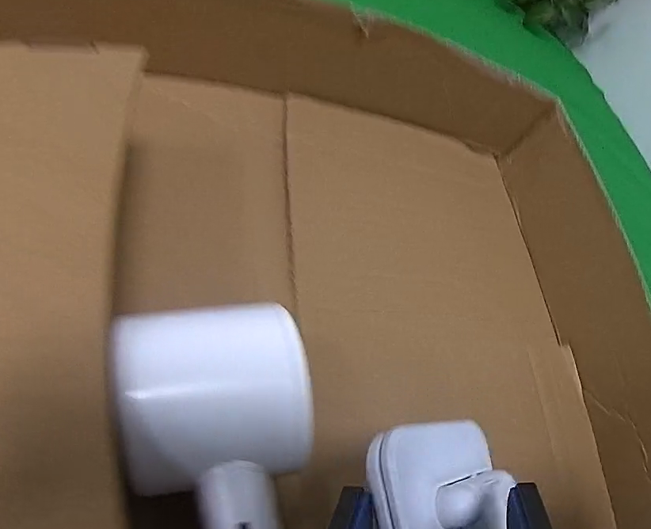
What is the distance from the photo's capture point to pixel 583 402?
0.265 meters

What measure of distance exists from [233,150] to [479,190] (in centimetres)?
18.0

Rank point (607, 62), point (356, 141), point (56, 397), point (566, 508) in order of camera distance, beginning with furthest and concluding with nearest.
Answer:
point (607, 62) > point (356, 141) > point (566, 508) > point (56, 397)

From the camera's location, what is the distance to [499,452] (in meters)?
0.227

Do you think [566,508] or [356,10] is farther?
[356,10]

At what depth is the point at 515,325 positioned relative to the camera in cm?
28.4

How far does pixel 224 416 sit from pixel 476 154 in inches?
12.18

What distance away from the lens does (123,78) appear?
18.0 centimetres

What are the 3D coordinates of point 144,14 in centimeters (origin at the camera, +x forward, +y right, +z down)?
(24.8, -11.4, -15.1)

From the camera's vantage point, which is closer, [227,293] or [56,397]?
[56,397]

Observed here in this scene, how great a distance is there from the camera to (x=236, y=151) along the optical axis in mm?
278

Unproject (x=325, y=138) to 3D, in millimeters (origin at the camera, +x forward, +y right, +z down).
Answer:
(309, -3, -81)

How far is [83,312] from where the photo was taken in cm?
12.5

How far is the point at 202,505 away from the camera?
133mm

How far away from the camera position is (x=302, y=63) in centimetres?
29.9

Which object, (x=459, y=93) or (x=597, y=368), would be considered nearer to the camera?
(x=597, y=368)

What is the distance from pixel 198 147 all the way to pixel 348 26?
4.50 inches

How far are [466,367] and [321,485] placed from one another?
0.108 m

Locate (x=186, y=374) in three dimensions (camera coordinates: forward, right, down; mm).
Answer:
(137, -42, 30)

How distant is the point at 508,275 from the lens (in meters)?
0.307

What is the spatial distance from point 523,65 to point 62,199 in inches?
25.59

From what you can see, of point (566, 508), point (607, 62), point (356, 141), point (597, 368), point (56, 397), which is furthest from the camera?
point (607, 62)

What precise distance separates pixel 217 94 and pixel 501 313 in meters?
0.230
